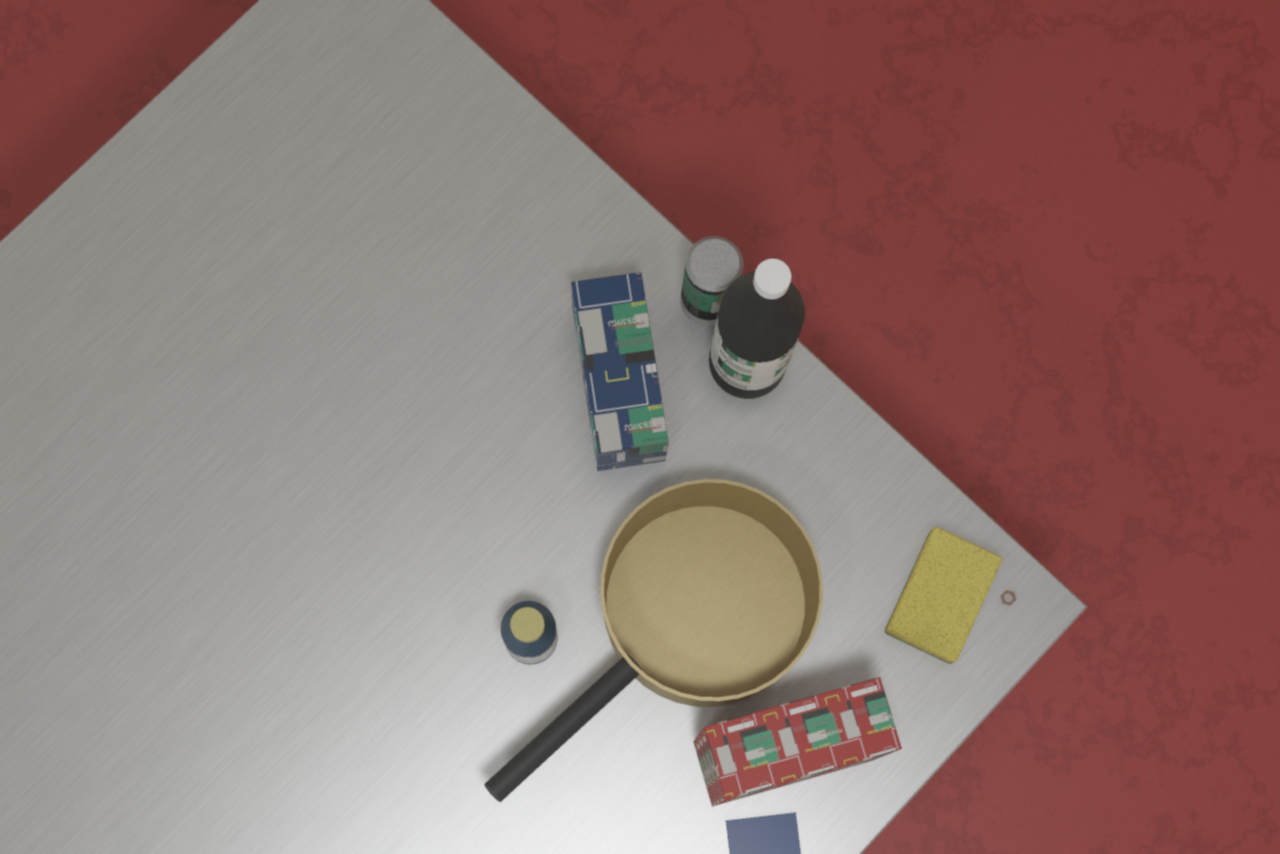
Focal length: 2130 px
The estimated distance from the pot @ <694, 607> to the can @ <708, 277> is 1.0 feet.
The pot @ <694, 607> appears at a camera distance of 6.6 feet.
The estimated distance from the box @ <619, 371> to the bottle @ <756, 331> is 0.6 feet.
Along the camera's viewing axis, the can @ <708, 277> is 6.4 feet out.
